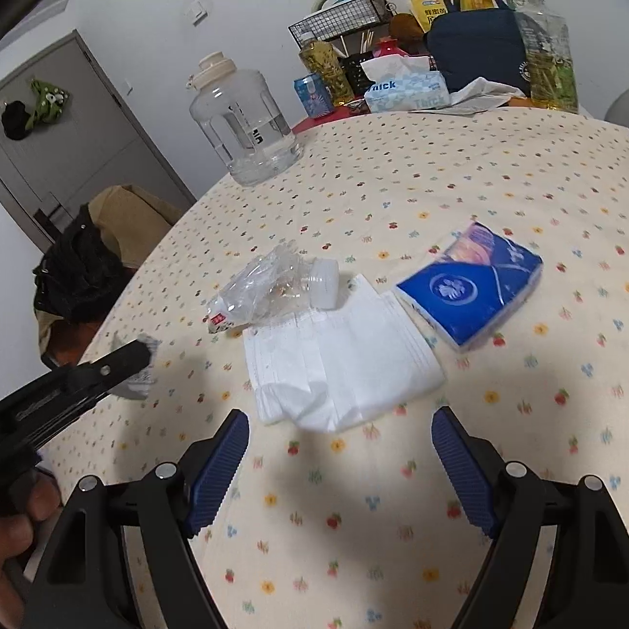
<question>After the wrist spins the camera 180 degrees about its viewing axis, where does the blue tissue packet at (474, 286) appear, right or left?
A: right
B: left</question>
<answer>B</answer>
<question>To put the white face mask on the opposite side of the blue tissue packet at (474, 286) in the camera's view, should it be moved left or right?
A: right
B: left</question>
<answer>A</answer>
